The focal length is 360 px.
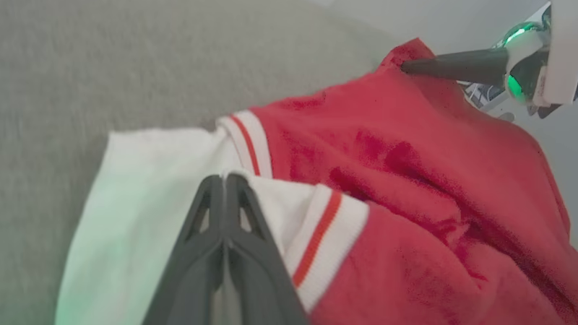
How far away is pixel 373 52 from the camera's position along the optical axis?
35.9 centimetres

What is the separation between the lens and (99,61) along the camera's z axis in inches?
5.62

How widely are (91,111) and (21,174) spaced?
3.7 centimetres

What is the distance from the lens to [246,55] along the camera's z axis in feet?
0.718

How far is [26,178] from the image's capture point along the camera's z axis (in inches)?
3.98

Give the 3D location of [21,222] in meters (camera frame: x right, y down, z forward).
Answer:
(-0.079, 0.019, 0.094)

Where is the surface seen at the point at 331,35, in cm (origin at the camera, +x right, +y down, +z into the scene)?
(3.8, -11.5, 32.2)

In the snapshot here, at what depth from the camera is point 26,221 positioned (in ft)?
0.314

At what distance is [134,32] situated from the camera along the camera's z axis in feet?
0.549

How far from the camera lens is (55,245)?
9.8 centimetres

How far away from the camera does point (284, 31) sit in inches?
10.72

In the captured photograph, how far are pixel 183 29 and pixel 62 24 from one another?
6.9 cm

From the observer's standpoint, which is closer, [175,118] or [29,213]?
[29,213]

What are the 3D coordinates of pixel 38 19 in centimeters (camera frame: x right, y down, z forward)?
(-11.0, -6.3, 13.5)

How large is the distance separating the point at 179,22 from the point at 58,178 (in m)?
0.125

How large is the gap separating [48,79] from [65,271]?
0.248ft

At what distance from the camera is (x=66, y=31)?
0.461 feet

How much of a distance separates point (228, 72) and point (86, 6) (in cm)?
8.2

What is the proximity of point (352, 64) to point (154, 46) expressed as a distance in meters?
0.189
